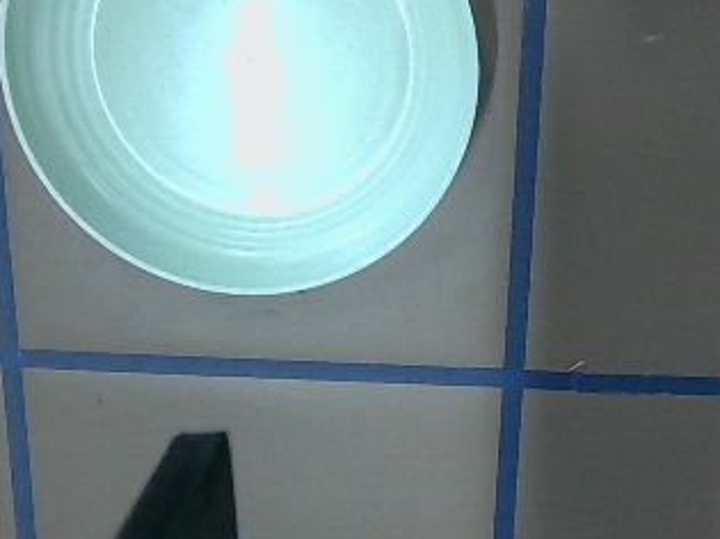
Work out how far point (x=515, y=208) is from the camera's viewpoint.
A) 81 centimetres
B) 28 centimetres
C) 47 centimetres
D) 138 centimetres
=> C) 47 centimetres
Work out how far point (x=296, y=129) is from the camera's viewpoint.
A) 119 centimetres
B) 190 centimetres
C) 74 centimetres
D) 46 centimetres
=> D) 46 centimetres
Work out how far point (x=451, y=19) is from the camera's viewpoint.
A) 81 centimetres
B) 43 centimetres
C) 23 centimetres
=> B) 43 centimetres
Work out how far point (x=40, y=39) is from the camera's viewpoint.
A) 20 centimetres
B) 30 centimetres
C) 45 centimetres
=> C) 45 centimetres
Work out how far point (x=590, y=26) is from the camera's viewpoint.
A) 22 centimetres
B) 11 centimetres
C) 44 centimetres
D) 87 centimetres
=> C) 44 centimetres
